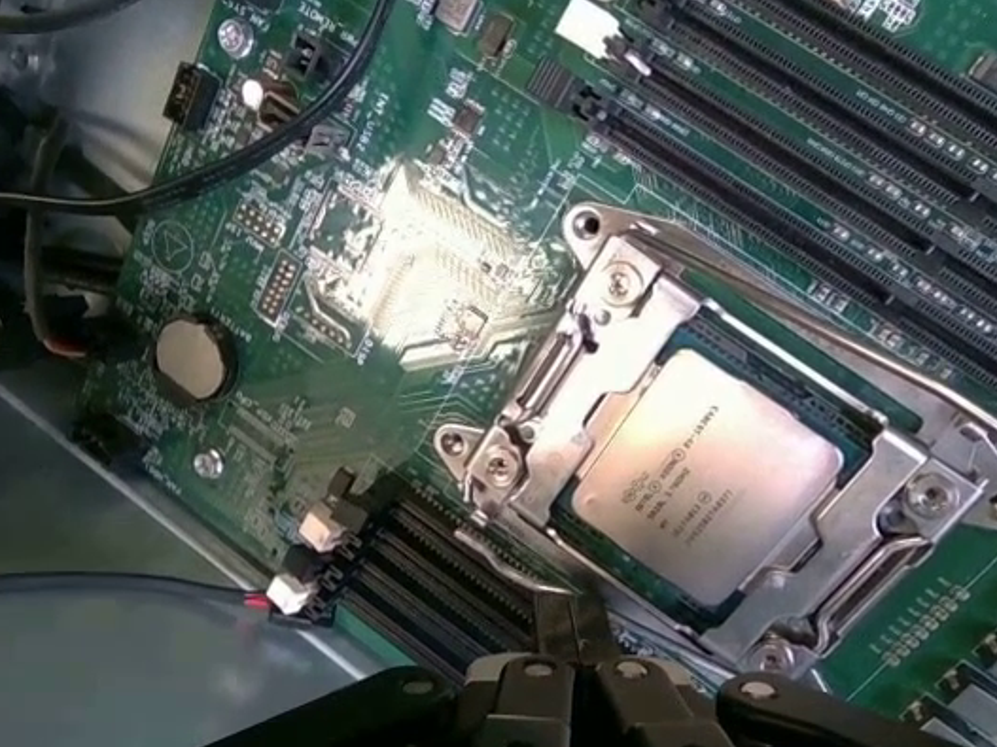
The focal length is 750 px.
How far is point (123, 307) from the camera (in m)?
0.192
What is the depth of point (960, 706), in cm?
14.3
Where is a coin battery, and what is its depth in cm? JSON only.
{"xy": [193, 358], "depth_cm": 18.2}
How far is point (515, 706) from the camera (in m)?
0.103
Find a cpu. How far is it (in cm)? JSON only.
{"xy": [712, 468], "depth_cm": 14.5}
